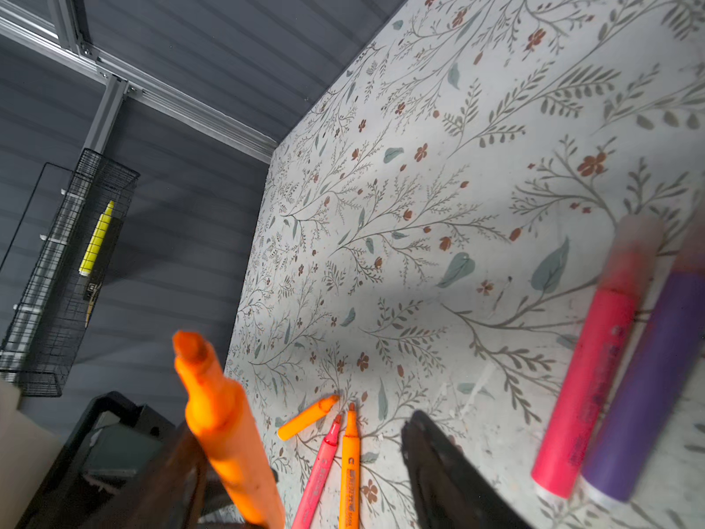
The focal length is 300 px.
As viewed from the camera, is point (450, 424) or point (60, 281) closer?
point (450, 424)

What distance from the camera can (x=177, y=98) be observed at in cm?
64.3

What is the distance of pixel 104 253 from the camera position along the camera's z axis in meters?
0.437

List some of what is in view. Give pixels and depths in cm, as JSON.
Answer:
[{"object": "pink pen", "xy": [587, 366], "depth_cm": 15.9}, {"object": "purple pen", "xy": [655, 375], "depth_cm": 14.4}]

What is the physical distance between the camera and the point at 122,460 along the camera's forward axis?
0.114 metres

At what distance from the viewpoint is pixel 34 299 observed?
461mm

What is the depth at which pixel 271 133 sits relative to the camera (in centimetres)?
76.0

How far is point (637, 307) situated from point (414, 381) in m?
0.136

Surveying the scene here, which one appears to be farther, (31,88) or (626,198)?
(31,88)

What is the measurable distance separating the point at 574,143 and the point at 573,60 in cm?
5.7

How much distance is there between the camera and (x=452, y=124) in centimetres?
28.1

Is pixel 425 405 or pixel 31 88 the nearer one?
pixel 425 405

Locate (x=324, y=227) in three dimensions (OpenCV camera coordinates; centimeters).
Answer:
(-4.4, -5.1, 42.5)

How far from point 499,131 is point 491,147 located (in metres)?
0.011

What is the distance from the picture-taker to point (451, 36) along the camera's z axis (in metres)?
0.312

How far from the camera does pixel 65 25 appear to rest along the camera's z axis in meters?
0.472

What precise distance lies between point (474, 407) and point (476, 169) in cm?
16.4

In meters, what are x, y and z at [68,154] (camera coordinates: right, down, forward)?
(-0.580, -0.210, 0.520)
